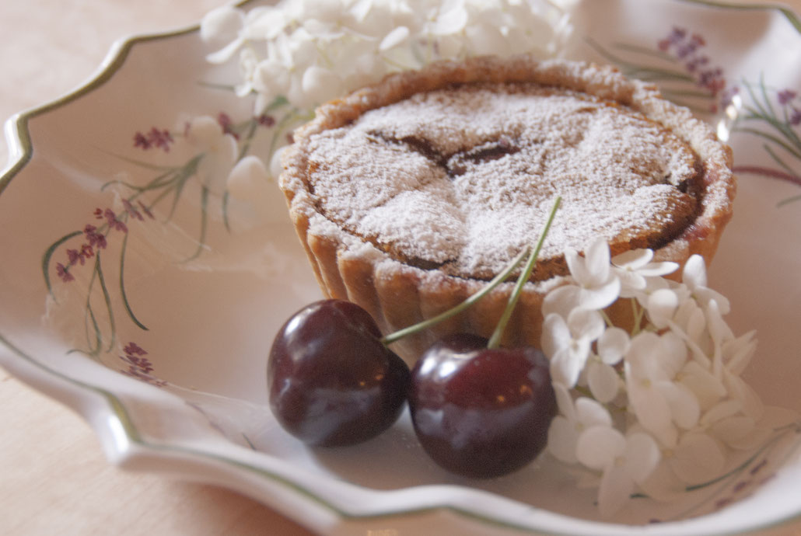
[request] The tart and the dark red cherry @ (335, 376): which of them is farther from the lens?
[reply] the tart
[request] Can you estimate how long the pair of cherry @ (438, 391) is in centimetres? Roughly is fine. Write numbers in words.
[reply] five centimetres
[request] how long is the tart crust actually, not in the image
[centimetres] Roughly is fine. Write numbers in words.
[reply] eight centimetres
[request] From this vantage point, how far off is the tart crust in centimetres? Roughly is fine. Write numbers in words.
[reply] nineteen centimetres
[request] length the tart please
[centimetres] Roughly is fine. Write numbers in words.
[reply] nine centimetres
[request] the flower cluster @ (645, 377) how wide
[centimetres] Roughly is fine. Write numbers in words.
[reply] four centimetres
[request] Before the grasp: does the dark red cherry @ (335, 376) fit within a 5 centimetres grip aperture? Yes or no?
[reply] yes
